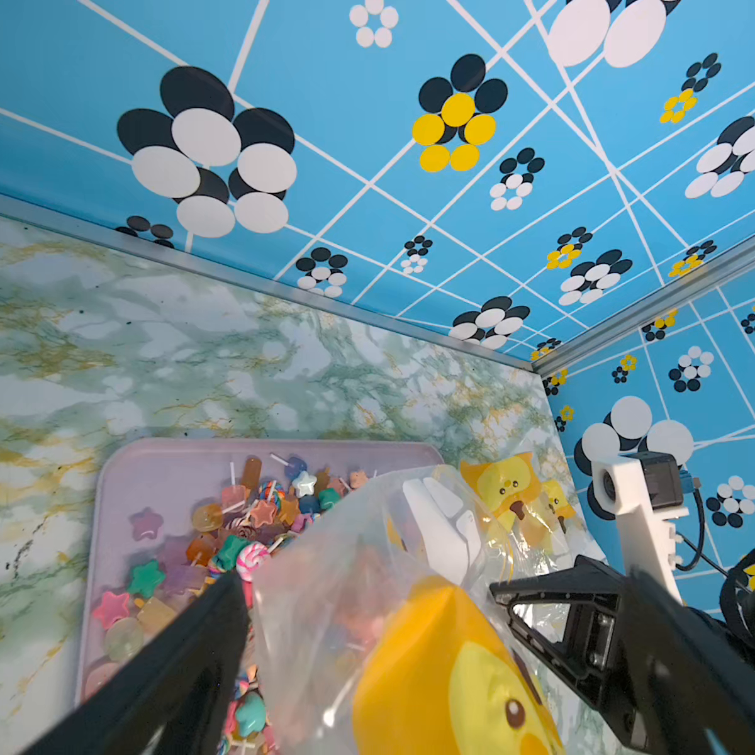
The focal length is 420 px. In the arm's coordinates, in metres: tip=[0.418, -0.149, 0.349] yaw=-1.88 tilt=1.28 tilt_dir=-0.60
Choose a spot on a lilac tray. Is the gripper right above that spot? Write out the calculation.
Lilac tray: pixel (168, 475)
Going straight down, the gripper lands at: (85, 689)
Offset right in the picture ≈ -0.001 m
Offset up in the picture ≈ 0.137 m
Picture right, in the arm's axes = (cos(yaw), sin(yaw)) = (cos(-1.88), sin(-1.88)) = (-0.304, -0.953)
Picture up, in the arm's axes = (-sin(yaw), cos(yaw)) = (0.953, -0.304)
Move = offset right * picture right + offset up * picture up = -0.001 * (-0.304, -0.953) + 0.137 * (0.953, -0.304) = (0.131, -0.041) m
Goal = tip + move = (0.418, -0.149) + (0.131, -0.041) = (0.549, -0.190) m
Length of the move = sqrt(0.131^2 + (-0.041)^2) = 0.137 m
Lined up (within 0.02 m)? 0.137 >= 0.02, so no
